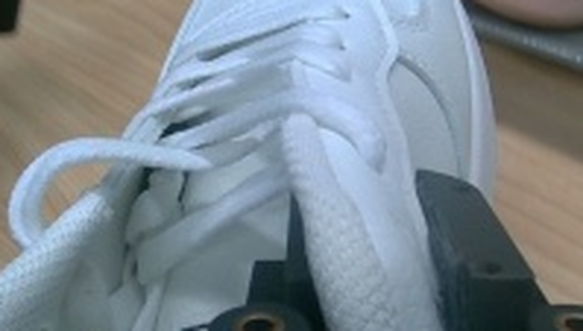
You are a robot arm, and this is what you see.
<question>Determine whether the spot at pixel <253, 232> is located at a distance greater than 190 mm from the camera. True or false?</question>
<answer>False</answer>
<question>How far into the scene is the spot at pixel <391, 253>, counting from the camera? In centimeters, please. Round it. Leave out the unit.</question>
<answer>8</answer>
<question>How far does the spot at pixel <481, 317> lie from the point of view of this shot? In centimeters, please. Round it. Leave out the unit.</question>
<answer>7</answer>
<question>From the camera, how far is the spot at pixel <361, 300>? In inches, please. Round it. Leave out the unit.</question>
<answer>3</answer>
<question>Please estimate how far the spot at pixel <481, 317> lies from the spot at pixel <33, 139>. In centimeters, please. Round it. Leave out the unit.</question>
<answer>30</answer>
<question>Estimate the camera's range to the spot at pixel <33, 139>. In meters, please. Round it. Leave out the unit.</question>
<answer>0.33</answer>
